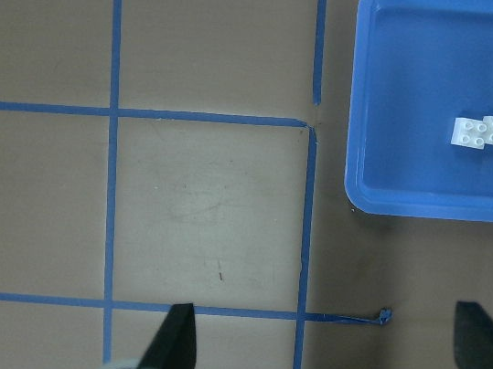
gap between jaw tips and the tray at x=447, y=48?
About 422 millimeters

